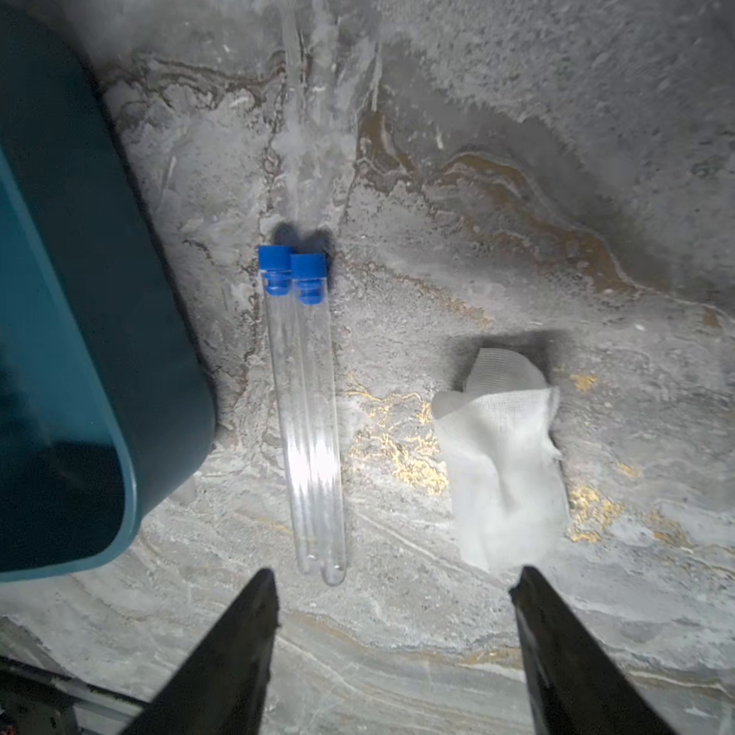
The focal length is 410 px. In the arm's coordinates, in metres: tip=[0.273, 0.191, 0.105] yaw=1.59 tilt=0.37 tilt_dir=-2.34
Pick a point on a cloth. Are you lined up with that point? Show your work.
Cloth: at (505, 470)
Where the gripper would land: (449, 464)
Gap right in the picture ≈ 0.021 m
Gap up in the picture ≈ -0.001 m
Picture right, in the arm's axes = (cos(yaw), sin(yaw)) = (cos(1.59), sin(1.59)) = (-0.019, 1.000)
Picture up, in the arm's axes = (-sin(yaw), cos(yaw)) = (-1.000, -0.019)
Move = gap right * picture right + gap up * picture up = 0.021 * (-0.019, 1.000) + (-0.001) * (-1.000, -0.019) = (0.001, 0.021) m
Target = tip + move = (0.273, 0.191) + (0.001, 0.021) = (0.274, 0.212) m
Length of the move = sqrt(0.001^2 + 0.021^2) = 0.021 m
Lined up (within 0.02 m)? 0.021 >= 0.02, so no
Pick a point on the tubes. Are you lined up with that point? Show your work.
Tubes: at (307, 414)
Where the gripper would land: (449, 464)
Gap right in the picture ≈ -0.074 m
Gap up in the picture ≈ 0.002 m
Picture right, in the arm's axes = (cos(yaw), sin(yaw)) = (cos(1.59), sin(1.59)) = (-0.019, 1.000)
Picture up, in the arm's axes = (-sin(yaw), cos(yaw)) = (-1.000, -0.019)
Move = gap right * picture right + gap up * picture up = -0.074 * (-0.019, 1.000) + 0.002 * (-1.000, -0.019) = (-0.001, -0.074) m
Target = tip + move = (0.273, 0.191) + (-0.001, -0.074) = (0.272, 0.117) m
Length of the move = sqrt((-0.001)^2 + (-0.074)^2) = 0.074 m
Lined up (within 0.02 m)? 0.074 >= 0.02, so no
